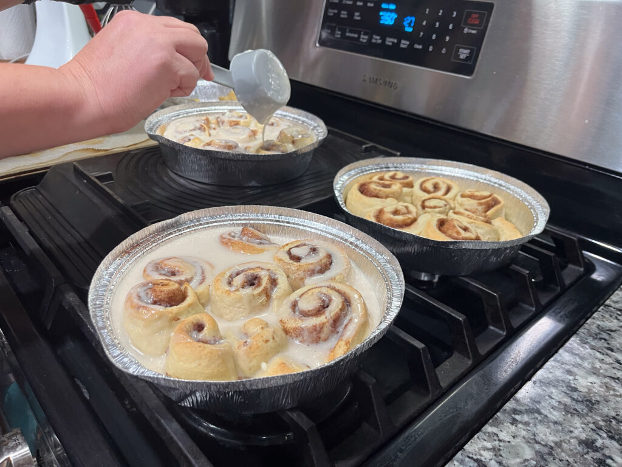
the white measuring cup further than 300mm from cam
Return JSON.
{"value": true}
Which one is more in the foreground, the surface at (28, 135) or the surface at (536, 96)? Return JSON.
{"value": "surface at (28, 135)"}
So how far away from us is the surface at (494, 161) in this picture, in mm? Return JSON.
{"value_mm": 626}
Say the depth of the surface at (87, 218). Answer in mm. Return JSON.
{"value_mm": 514}
